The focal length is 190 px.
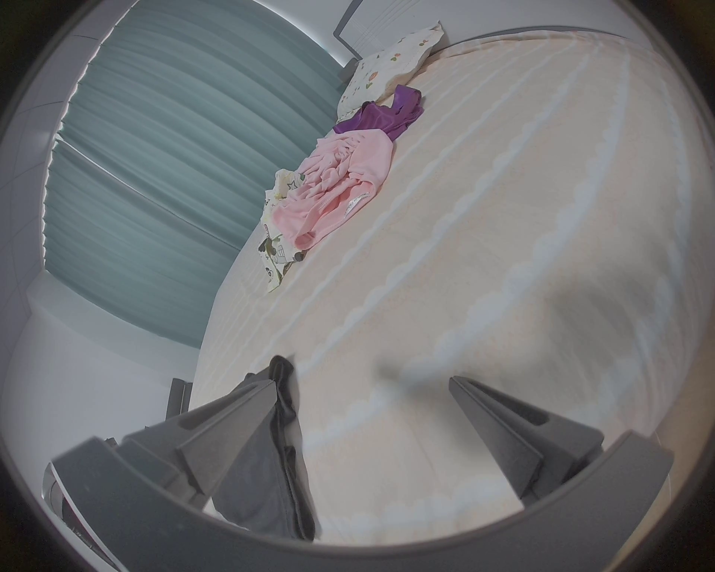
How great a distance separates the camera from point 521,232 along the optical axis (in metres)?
0.100

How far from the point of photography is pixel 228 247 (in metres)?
1.535

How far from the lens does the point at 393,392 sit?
119 mm

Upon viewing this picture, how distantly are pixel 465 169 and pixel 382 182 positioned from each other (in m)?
0.119

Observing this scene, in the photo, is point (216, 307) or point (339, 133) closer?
point (339, 133)

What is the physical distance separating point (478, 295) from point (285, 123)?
1.702m

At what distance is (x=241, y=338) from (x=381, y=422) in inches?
15.85

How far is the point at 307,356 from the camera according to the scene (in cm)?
20.1

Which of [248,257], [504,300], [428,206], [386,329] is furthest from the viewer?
[248,257]

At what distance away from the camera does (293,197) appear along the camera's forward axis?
0.328 meters

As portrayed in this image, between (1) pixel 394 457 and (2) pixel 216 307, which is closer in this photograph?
(1) pixel 394 457

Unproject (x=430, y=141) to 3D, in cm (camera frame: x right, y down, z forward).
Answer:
(10.0, -19.6, 21.4)

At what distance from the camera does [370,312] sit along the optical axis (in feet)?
0.546

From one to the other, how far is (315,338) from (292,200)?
0.846ft

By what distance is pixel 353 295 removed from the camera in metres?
0.191

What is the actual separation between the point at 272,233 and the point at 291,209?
6.3 centimetres

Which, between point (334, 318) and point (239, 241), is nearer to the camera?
point (334, 318)

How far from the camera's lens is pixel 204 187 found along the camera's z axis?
1.173 meters

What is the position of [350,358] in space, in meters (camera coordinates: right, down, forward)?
(-0.006, 0.062, 0.159)

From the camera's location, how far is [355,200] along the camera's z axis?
259 mm

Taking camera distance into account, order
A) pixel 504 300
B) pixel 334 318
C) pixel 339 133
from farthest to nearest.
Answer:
pixel 339 133, pixel 334 318, pixel 504 300

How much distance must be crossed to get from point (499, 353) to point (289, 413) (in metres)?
0.191

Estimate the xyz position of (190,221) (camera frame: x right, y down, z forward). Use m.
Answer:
(-1.391, -0.543, 1.262)
